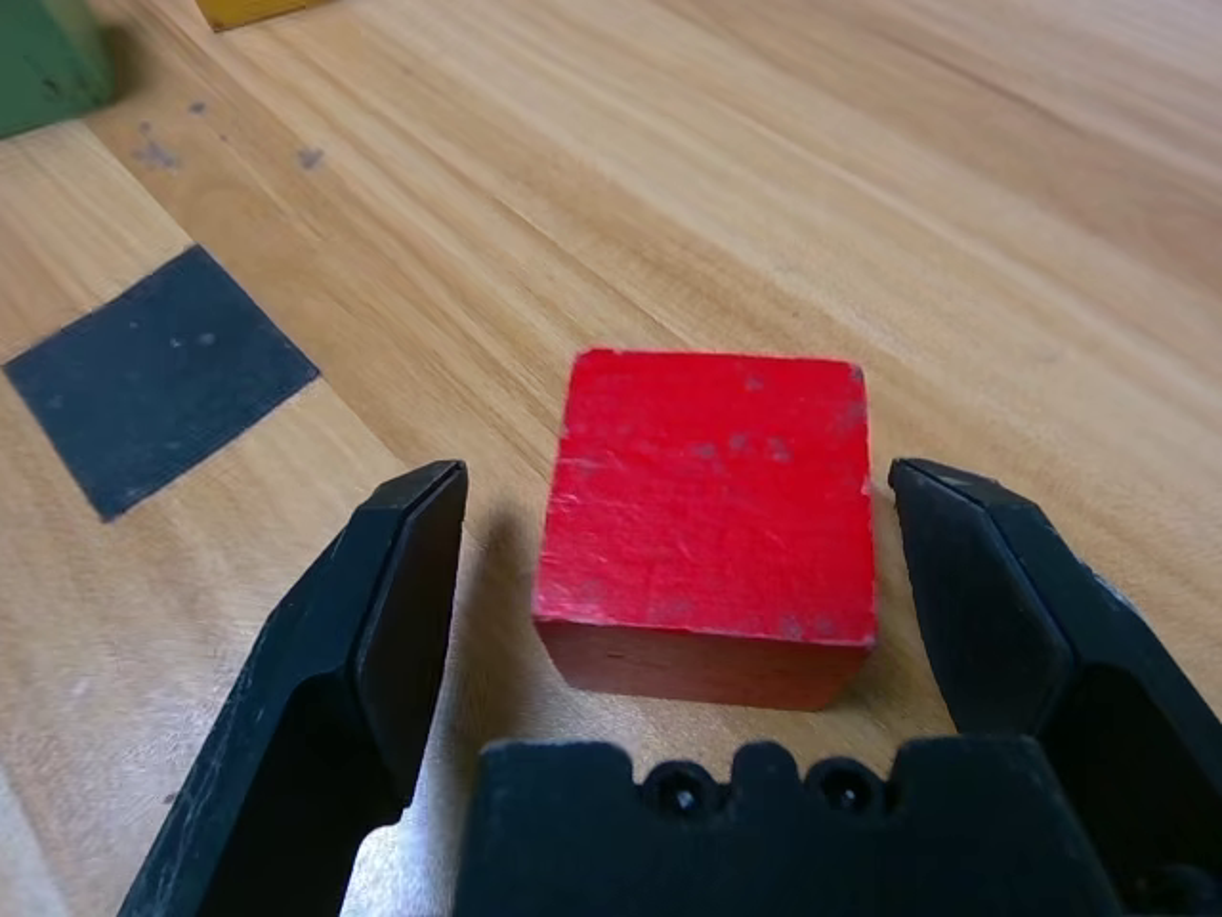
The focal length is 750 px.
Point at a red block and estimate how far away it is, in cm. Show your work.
Location: (713, 516)
Edges: (545, 519), (873, 538)
Apparent size = √((873 - 545)² + (538 - 519)²) = 329 px
True size ≈ 3.7 cm
Depth = focal length · true size / apparent size = 750 · 3.7 / 329 = 8.4 cm
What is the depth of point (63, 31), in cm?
18.7
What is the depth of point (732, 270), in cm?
15.8
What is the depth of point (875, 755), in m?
0.11
